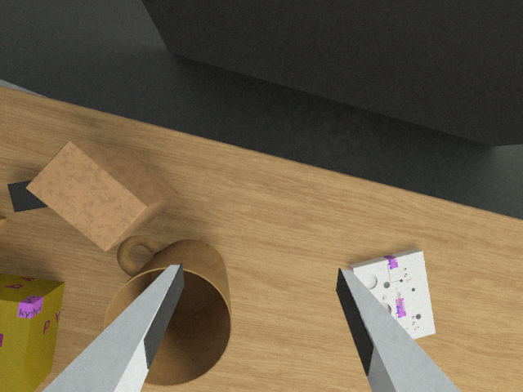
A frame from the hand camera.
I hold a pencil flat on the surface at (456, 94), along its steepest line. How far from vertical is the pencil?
0°.
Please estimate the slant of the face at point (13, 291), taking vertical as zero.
0°.
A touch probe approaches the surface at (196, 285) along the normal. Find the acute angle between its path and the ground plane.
90°.
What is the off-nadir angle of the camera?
8°.
